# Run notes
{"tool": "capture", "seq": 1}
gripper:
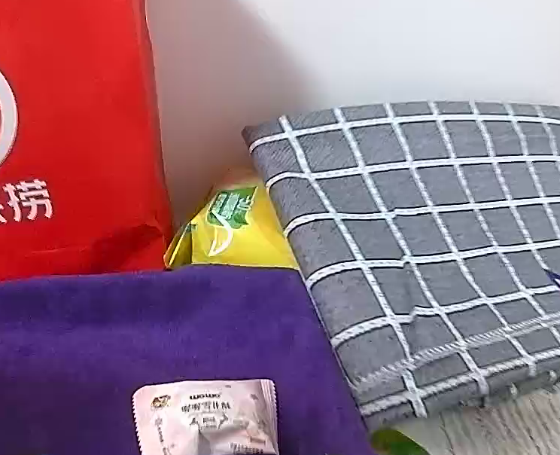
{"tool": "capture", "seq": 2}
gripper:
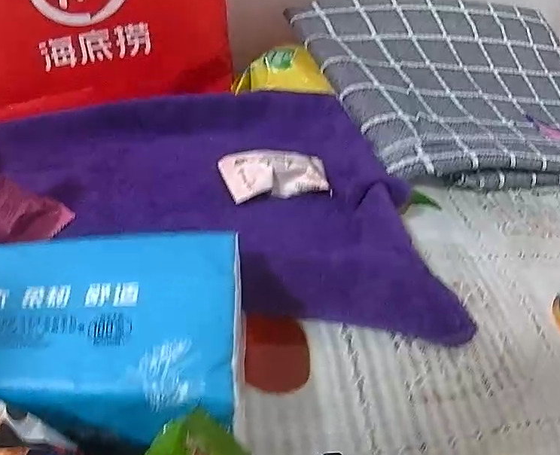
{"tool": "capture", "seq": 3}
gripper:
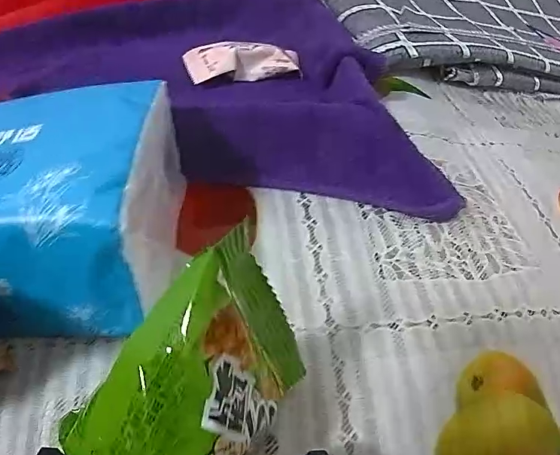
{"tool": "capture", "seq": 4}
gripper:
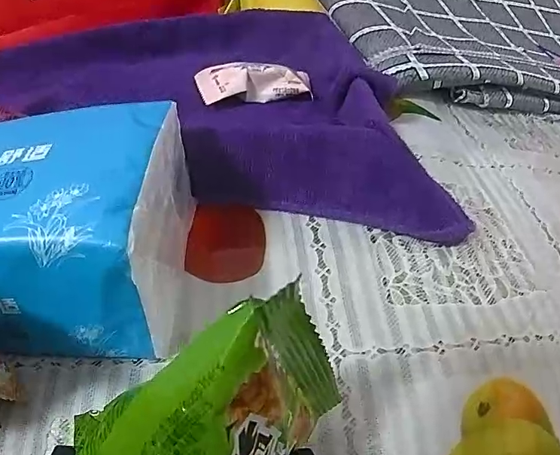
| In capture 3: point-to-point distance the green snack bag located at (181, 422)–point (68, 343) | 90 millimetres |
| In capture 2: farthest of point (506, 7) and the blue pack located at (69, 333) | point (506, 7) |
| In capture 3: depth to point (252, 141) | 202 millimetres |
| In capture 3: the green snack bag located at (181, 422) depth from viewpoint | 81 millimetres |
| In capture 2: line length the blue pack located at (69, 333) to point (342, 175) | 223 millimetres |
